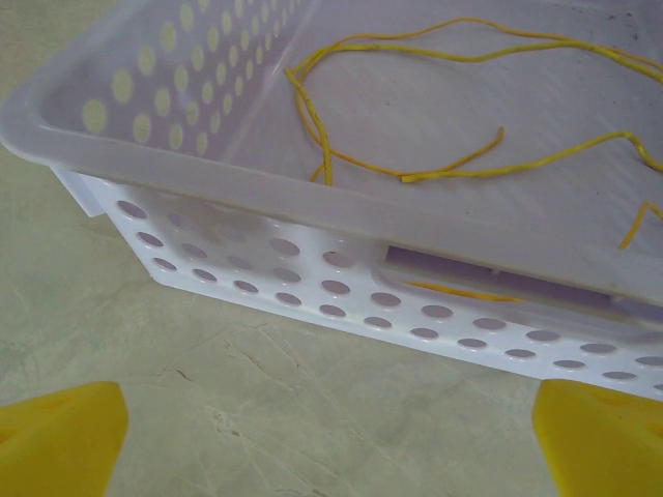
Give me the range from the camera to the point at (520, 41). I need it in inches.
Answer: approx. 10.7 in
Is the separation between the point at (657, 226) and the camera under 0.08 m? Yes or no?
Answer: no
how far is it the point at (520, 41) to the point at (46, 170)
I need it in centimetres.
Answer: approx. 29.6 cm
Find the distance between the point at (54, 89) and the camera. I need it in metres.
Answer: approx. 0.097 m
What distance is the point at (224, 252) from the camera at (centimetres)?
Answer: approx. 11.5 cm
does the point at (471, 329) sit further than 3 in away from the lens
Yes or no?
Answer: yes
